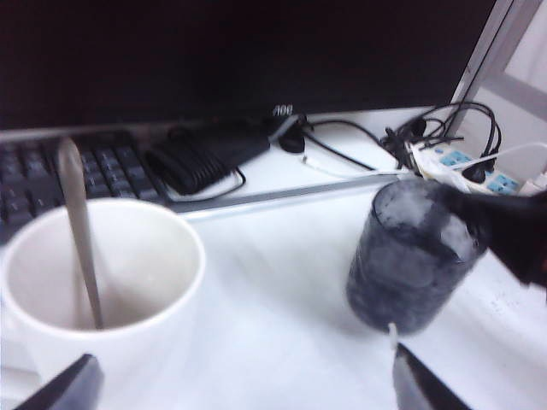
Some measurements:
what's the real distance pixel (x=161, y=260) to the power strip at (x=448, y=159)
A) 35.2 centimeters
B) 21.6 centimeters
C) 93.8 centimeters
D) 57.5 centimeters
D
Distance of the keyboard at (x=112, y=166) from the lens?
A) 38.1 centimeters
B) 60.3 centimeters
A
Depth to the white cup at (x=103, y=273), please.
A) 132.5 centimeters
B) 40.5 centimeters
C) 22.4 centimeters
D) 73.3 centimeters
C
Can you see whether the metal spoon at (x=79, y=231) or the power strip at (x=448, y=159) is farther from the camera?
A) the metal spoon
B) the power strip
B
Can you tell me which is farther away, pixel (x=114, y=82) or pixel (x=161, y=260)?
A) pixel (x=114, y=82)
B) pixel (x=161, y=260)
A
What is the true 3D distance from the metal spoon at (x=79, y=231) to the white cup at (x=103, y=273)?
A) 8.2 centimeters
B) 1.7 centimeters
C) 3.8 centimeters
C
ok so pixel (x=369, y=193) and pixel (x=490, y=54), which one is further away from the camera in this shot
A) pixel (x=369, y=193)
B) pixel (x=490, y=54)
B
